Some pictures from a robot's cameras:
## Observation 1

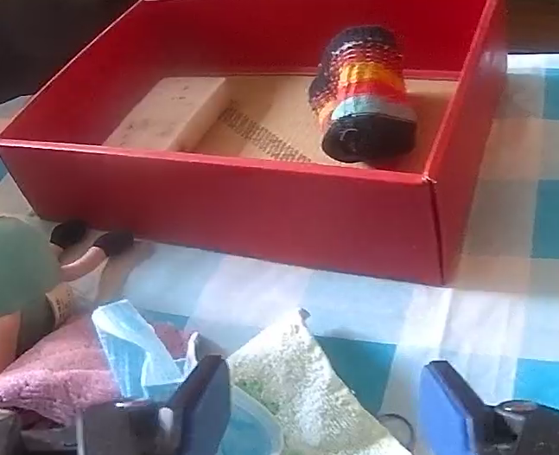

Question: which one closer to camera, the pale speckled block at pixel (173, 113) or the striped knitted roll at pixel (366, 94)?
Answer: The striped knitted roll

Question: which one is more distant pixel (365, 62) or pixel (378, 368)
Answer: Pixel (365, 62)

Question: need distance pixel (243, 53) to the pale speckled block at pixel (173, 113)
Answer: 8.3 centimeters

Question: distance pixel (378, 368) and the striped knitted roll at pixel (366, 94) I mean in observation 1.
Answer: 15.4 centimeters

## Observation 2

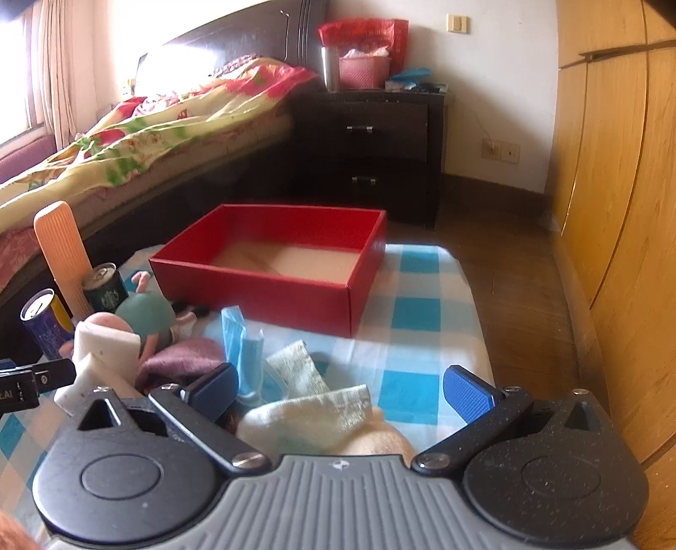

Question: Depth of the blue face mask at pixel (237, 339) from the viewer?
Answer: 21.2 centimeters

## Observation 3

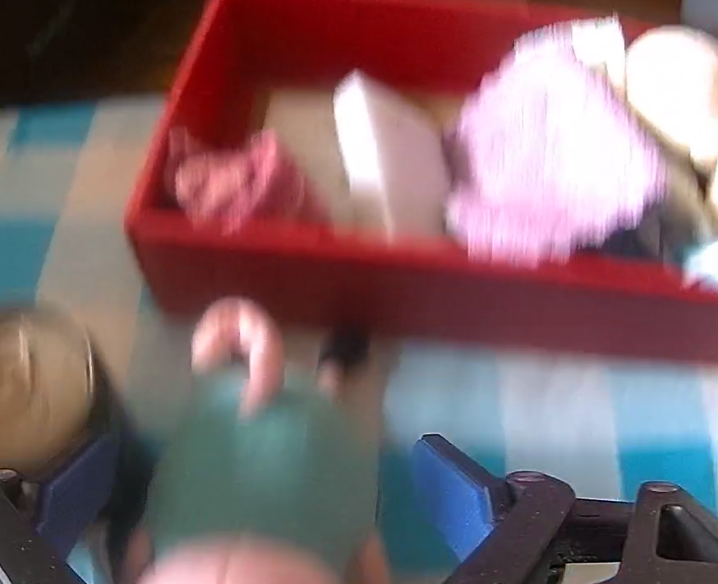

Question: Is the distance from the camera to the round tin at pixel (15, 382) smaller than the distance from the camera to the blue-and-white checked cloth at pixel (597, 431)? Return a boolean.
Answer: True

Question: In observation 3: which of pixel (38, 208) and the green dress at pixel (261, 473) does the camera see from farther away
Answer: Pixel (38, 208)

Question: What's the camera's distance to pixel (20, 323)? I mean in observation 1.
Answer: 30.0 centimeters

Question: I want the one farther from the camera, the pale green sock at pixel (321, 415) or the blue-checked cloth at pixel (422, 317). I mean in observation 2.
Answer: The blue-checked cloth

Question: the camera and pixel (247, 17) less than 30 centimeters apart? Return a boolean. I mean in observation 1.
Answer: False

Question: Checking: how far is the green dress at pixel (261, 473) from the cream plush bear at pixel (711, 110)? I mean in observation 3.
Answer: 23.6 centimeters

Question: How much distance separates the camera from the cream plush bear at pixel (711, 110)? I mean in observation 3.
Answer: 23.2 centimeters

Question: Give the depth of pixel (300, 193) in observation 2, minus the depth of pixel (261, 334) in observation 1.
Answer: 94.6 centimeters

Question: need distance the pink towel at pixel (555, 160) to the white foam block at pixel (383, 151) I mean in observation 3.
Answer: 7.8 centimeters

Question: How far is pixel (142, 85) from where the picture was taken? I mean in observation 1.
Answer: 48.9 centimeters

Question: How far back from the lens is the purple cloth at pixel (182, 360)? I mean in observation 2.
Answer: 24.0 centimeters

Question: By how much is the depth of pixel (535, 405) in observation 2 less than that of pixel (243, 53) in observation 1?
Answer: 39.8 centimeters

